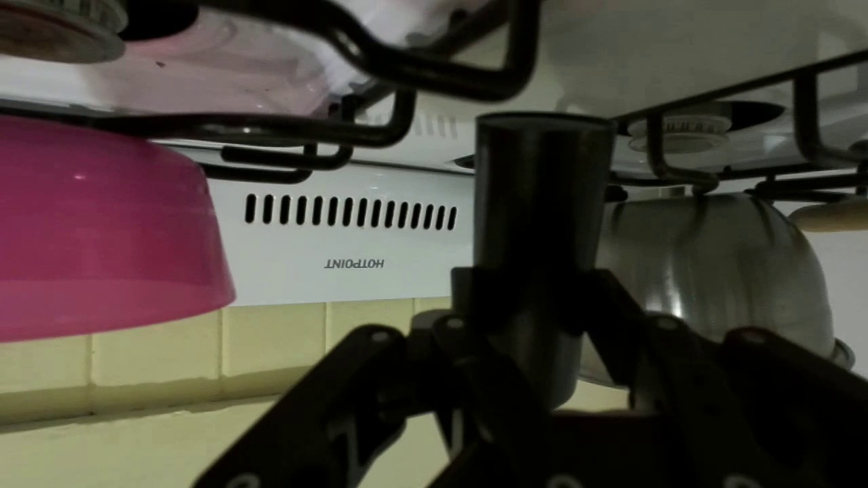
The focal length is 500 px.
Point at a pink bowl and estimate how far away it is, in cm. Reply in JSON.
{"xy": [112, 258], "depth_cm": 13.2}
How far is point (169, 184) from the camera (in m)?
0.145
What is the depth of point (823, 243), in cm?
41.9
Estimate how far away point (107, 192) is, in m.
0.130
